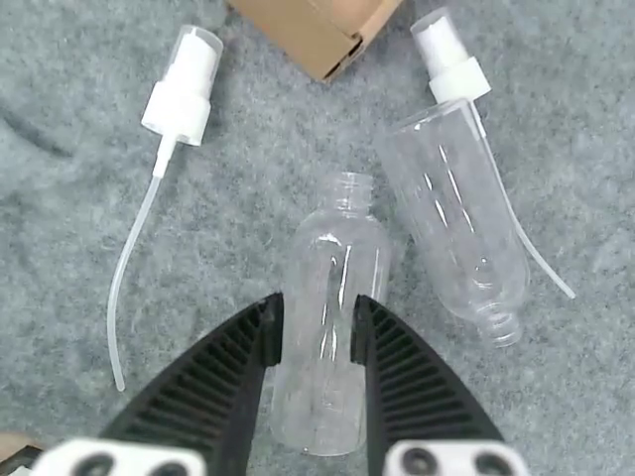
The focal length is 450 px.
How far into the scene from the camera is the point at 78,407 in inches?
7.44

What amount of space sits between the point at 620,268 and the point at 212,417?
0.777ft

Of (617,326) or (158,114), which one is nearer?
(158,114)

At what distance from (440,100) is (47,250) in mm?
182

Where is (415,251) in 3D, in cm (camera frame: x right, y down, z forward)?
(4.3, 0.6, 21.5)

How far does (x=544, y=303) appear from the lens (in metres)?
0.23

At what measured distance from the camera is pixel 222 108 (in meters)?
0.19

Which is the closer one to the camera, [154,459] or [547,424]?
[154,459]

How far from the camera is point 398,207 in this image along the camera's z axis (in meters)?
0.21

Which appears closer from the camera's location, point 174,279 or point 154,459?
point 154,459

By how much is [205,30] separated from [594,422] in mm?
280

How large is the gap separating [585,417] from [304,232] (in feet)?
0.62

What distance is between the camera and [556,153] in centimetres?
22.8

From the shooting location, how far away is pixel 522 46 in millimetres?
221

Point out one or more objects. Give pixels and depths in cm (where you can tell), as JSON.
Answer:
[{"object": "uncapped bottle", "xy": [337, 228]}, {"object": "capped bottle", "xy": [451, 208], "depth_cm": 21.7}]

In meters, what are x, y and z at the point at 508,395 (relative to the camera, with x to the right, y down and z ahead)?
(0.094, 0.081, 0.233)

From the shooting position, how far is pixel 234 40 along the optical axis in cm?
19.1

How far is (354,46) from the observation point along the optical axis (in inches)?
6.35
